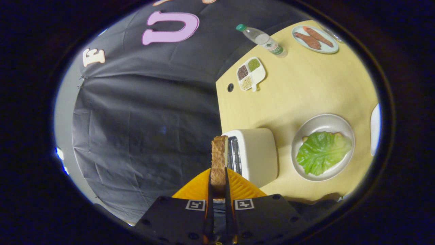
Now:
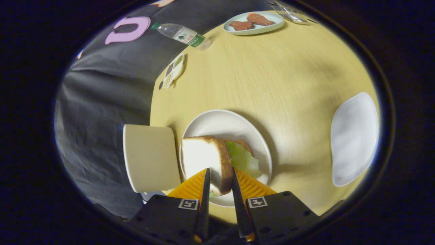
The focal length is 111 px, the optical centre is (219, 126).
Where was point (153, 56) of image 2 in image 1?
[210, 59]
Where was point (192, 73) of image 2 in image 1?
[281, 79]
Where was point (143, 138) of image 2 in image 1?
[257, 139]
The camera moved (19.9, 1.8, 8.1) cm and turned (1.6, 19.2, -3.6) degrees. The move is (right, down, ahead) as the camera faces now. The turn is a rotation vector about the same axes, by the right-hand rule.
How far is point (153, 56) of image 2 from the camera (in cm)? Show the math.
Match in image 1: (210, 59)
Lens distortion: too large to triangulate
Estimated depth ~ 46.0 cm
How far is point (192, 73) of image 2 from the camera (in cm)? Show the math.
Match in image 1: (281, 79)
Lens distortion: too large to triangulate
Estimated depth ~ 30.3 cm
